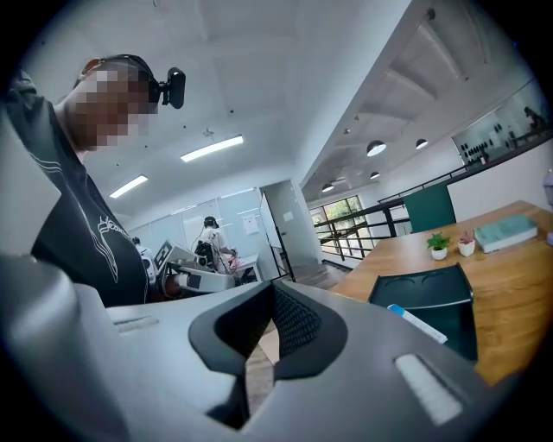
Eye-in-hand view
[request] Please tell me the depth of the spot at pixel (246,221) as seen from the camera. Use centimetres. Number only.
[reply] 312.6
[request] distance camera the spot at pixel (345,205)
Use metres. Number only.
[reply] 5.454
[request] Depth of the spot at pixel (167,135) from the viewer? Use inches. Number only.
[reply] 81.8
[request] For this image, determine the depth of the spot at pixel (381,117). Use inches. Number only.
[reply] 104.6
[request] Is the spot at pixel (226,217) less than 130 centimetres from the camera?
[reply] no
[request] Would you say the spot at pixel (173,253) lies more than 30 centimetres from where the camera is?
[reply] no
